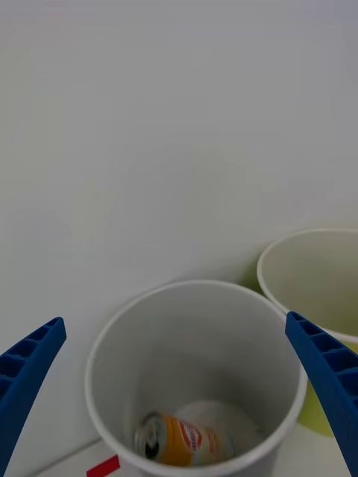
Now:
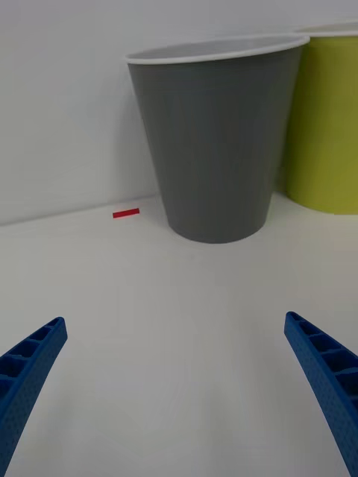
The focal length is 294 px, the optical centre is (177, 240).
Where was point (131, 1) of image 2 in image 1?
[82, 278]
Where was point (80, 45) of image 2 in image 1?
[25, 332]
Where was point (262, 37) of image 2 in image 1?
[234, 289]
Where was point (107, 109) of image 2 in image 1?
[65, 374]
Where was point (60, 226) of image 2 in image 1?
out of view
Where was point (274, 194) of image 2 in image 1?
hidden
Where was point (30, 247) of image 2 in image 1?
out of view
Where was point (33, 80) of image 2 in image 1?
out of view
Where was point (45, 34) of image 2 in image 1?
out of view
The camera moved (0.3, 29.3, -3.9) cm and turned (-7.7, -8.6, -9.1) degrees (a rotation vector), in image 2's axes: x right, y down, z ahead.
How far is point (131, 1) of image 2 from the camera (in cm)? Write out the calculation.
Same point in image 1: (82, 278)
Lens distortion: small
With the camera's turn undone = (82, 278) rotated by (7.7, 8.6, 9.1) degrees = (128, 226)
Parallax in y = 226 - 1 = 225 px
Pixels from centre = 226 - 240 = -14 px
Depth = (focal length * move down - pixels from centre * move ahead) / parallax = (294 * 29.3 - (-14) * (-3.9)) / 225 = (8614.2 - 54.6) / 225 = 8559.6 / 225 = 38.0 cm
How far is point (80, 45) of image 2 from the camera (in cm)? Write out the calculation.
Same point in image 1: (25, 332)
Lens distortion: small
With the camera's turn undone = (25, 332) rotated by (7.7, 8.6, 9.1) degrees = (72, 266)
Parallax in y = 266 - 45 = 221 px
Pixels from centre = 266 - 240 = 26 px
Depth = (focal length * move down - pixels from centre * move ahead) / parallax = (294 * 29.3 - 26 * (-3.9)) / 221 = (8614.2 - (-101.4)) / 221 = 8715.6 / 221 = 39.4 cm
